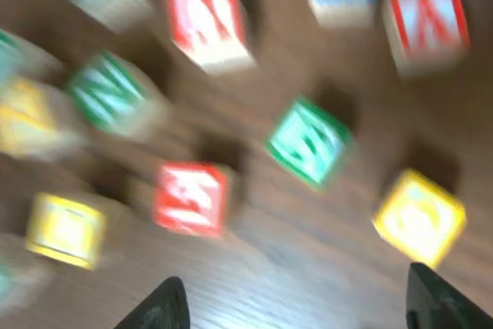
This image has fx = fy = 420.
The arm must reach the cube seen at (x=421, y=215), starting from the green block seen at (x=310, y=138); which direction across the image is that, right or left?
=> right
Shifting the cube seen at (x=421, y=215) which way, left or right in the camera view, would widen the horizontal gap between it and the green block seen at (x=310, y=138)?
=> right
